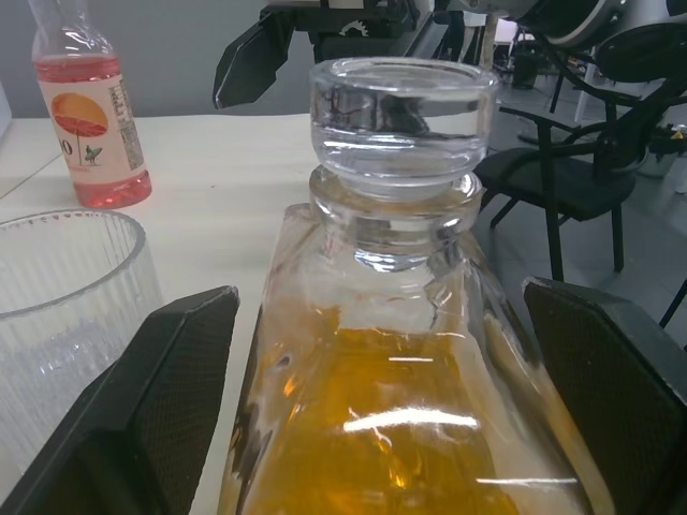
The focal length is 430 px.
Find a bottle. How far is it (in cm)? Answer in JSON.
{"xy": [75, 59], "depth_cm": 32.4}
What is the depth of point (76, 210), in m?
0.170
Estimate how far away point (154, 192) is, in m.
0.402
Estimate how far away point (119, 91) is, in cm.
35.3
